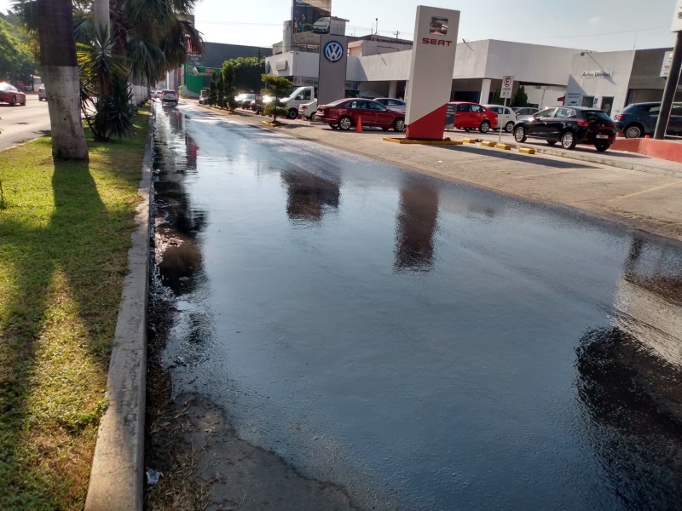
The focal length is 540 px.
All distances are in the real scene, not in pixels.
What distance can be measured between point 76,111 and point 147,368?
9299 millimetres

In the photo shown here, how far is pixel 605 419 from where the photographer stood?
3441mm

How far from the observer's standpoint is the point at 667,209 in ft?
34.3

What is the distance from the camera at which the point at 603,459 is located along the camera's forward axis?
3.05 meters

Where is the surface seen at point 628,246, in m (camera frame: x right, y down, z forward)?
(4.15, -0.13, 7.84)

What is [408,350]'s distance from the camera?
422 centimetres

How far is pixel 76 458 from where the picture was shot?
261 centimetres

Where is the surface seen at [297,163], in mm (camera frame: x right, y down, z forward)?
(-1193, -2540, 15078)

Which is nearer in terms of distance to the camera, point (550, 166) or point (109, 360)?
point (109, 360)

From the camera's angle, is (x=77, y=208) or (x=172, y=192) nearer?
(x=77, y=208)

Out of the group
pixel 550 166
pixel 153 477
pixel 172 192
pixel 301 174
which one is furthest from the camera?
pixel 550 166

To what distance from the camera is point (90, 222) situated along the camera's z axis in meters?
6.76

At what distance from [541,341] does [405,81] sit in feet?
152

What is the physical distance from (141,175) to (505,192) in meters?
7.75

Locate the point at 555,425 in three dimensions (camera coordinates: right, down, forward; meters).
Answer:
(1.32, 1.05, 3.35)

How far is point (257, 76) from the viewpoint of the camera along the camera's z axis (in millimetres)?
72500

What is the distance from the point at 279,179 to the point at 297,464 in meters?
9.79

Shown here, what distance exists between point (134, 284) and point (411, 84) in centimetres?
1908

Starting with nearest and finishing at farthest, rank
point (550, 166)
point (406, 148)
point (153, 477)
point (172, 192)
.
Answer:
point (153, 477) < point (172, 192) < point (550, 166) < point (406, 148)

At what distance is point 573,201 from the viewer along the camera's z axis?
11242mm

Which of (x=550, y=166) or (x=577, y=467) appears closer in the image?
(x=577, y=467)

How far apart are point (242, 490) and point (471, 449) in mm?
1284

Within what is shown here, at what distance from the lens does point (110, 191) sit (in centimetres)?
893
